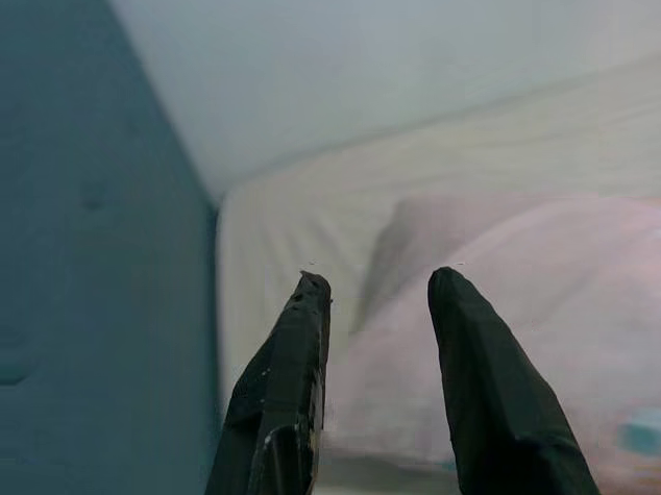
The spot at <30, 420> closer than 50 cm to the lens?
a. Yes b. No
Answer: a
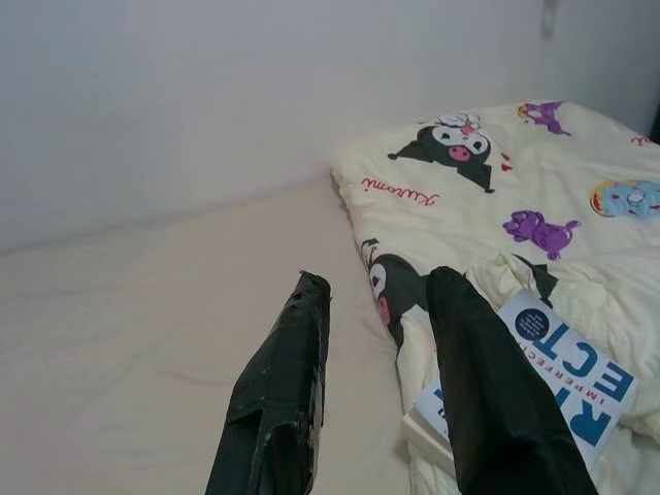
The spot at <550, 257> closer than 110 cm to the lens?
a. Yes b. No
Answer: a
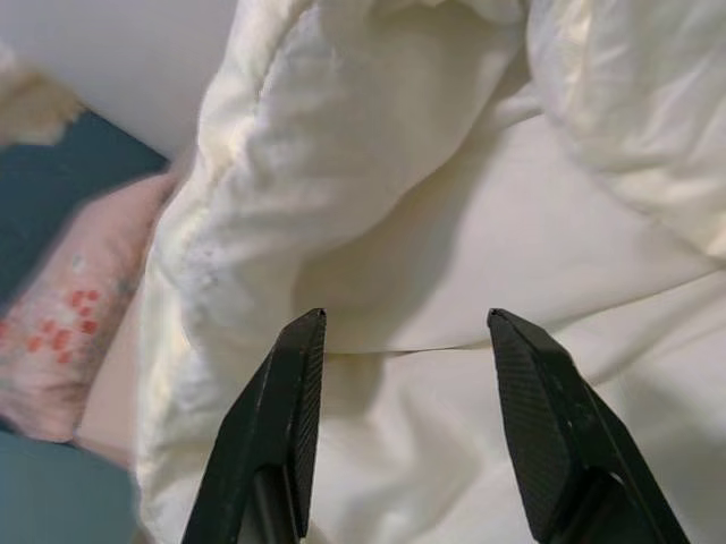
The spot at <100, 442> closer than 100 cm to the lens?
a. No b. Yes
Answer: b
